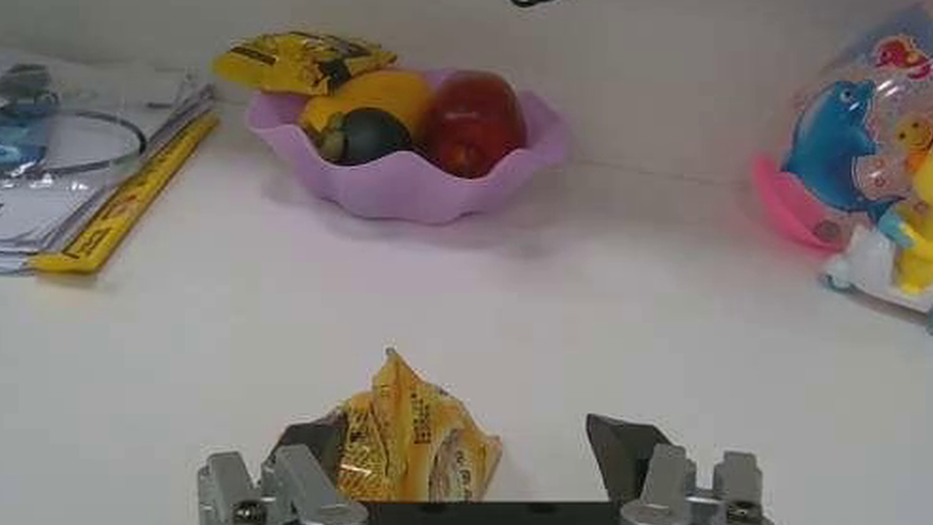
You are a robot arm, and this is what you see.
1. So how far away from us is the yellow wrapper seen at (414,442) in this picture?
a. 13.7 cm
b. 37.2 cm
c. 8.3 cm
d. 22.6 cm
d. 22.6 cm
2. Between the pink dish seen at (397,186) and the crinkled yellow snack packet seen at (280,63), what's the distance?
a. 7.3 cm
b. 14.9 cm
b. 14.9 cm
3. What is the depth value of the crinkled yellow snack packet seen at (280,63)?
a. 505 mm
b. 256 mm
a. 505 mm
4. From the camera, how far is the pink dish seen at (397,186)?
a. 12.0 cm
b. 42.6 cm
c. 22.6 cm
b. 42.6 cm
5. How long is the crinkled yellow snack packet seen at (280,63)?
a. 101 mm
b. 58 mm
a. 101 mm
